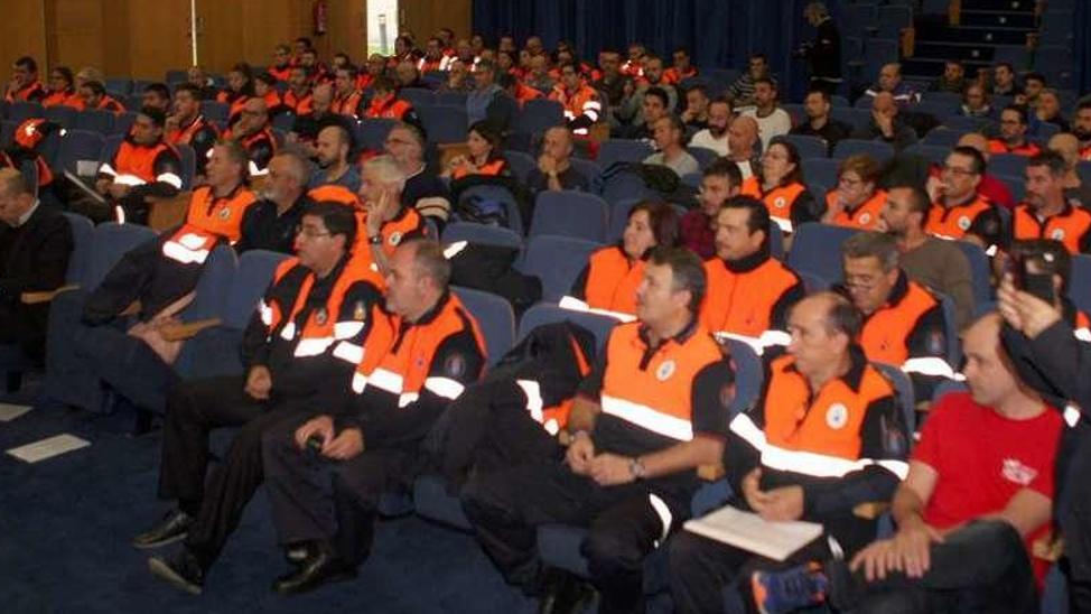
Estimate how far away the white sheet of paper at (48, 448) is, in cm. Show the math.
Opposite edges: (15, 459), (84, 438)
Actual size: about 28.5 cm
Apparent size = sqrt((84 - 15)^2 + (459 - 438)^2) = 72 px
Focal length: about 1430 px
Distance from the camera = focal length * actual size / apparent size = 1430 * 28.5 / 72 = 566.0 cm
